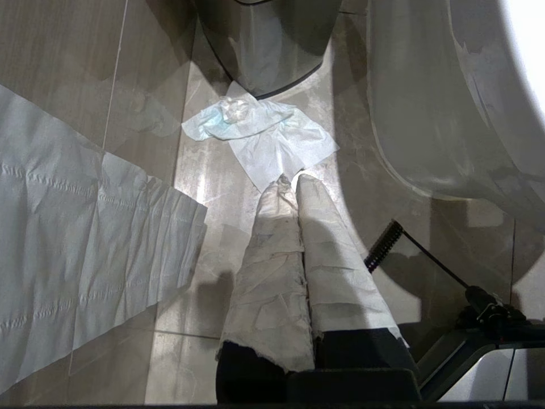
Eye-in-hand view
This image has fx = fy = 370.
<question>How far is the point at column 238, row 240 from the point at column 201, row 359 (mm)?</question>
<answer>About 220 mm.</answer>
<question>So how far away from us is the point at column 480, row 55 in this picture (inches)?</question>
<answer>10.9 in from the camera.</answer>
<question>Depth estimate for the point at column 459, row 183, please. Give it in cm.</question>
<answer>I'd say 56.4 cm.</answer>
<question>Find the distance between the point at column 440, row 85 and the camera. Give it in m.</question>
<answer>About 0.437 m from the camera.</answer>
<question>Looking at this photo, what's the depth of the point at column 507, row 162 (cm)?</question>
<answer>Depth: 29.7 cm.</answer>
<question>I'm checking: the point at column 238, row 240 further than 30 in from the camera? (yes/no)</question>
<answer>no</answer>
